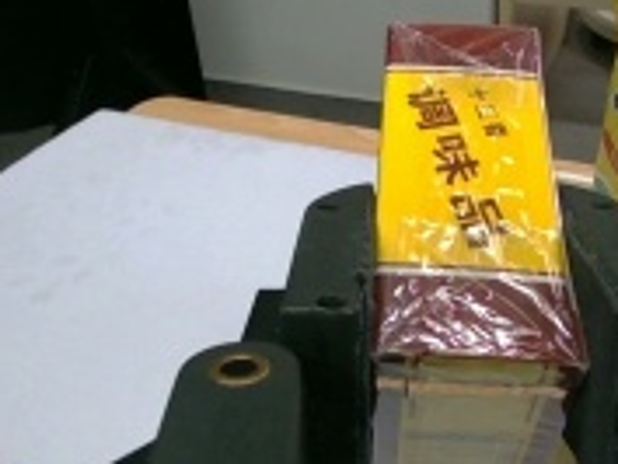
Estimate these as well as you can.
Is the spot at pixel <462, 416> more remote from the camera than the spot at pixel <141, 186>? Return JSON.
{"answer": false}
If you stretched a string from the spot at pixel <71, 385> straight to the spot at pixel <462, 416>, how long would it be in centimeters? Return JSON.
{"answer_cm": 31.6}
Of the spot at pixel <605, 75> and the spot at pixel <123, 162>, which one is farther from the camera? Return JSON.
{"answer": "spot at pixel <605, 75>"}
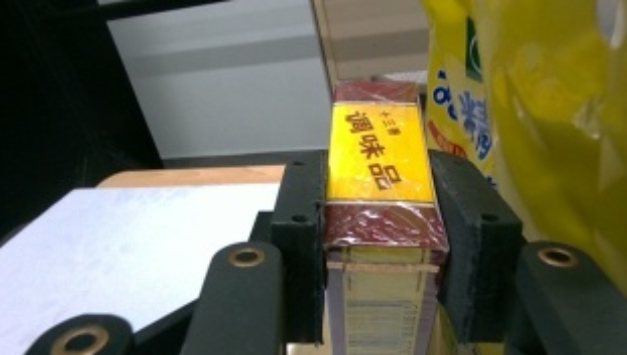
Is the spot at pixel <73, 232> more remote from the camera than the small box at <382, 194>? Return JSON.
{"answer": true}
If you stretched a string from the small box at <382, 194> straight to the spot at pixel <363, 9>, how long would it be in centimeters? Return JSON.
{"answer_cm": 129.2}
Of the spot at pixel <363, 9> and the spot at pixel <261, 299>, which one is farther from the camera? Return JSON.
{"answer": "spot at pixel <363, 9>"}
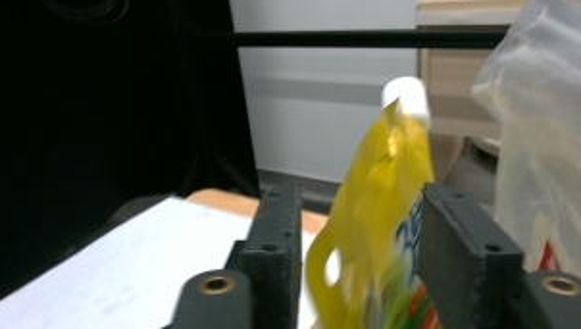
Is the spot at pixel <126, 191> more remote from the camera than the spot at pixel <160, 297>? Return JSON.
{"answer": true}
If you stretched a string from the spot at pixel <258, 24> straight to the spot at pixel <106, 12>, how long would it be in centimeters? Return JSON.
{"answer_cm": 48.7}
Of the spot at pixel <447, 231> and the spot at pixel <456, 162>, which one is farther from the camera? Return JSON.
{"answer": "spot at pixel <456, 162>"}
